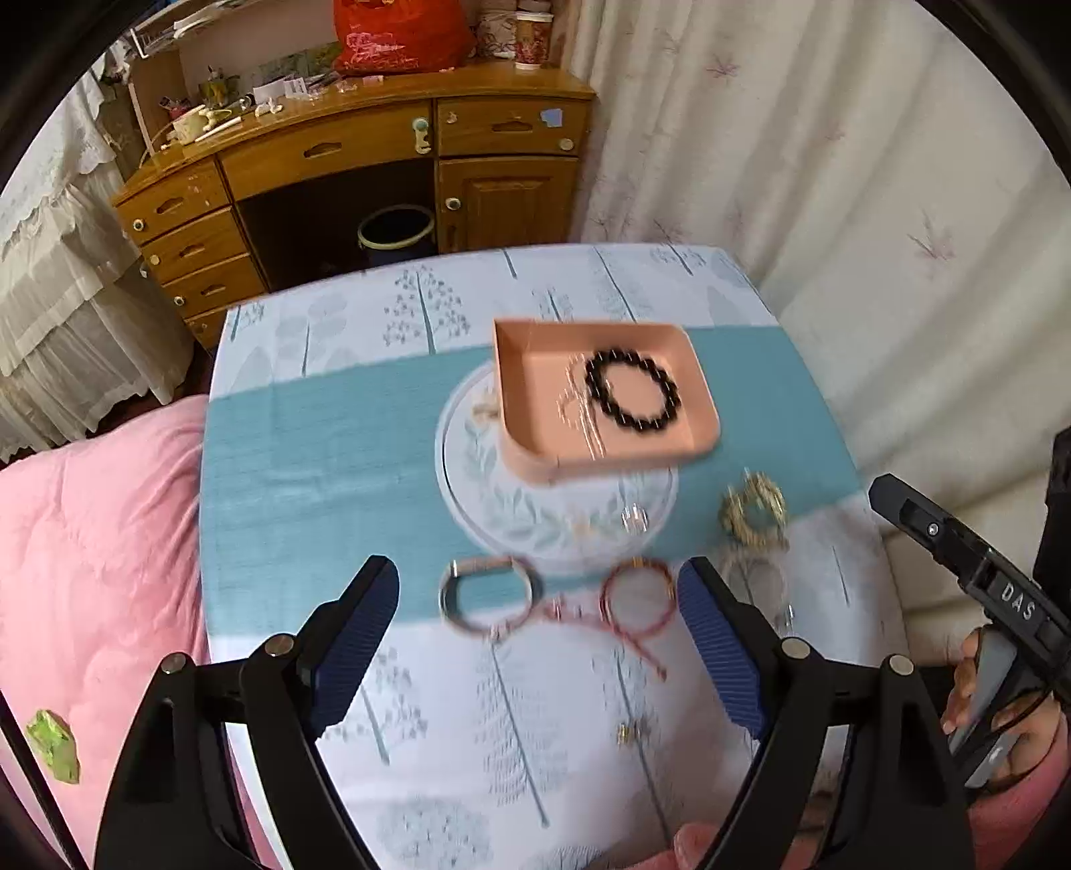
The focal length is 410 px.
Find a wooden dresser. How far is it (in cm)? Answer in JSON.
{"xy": [503, 134], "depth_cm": 70.2}
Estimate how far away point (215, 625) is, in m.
0.243
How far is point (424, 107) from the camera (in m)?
0.598
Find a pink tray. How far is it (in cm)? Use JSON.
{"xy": [533, 351], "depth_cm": 36.7}
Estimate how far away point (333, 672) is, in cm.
6.9
